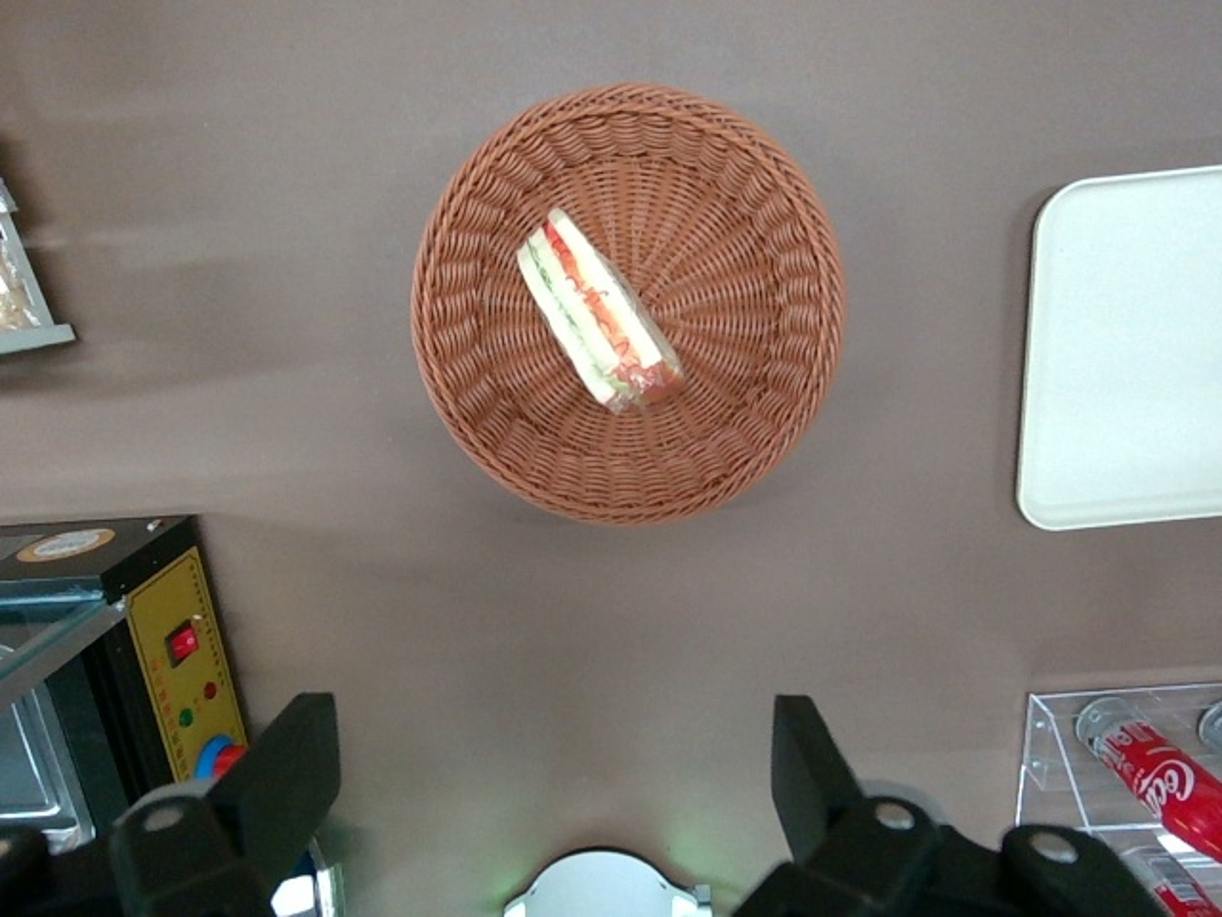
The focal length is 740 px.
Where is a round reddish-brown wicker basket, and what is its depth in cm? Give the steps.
Position in the image: (755, 419)
Edges: (474, 460), (783, 151)
Apparent size = √((783 - 474)² + (460 - 151)²) = 437 px
Physical size ≈ 29.3 cm
Distance from the camera = focal length · physical size / apparent size = 740 · 29.3 / 437 = 49.6 cm
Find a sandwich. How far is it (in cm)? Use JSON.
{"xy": [598, 318], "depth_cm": 45.4}
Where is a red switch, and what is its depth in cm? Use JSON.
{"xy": [176, 648], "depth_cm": 56.0}
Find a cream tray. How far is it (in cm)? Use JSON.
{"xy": [1129, 342], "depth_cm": 55.6}
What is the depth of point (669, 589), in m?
0.623
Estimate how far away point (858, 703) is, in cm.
65.4
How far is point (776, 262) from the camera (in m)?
0.525
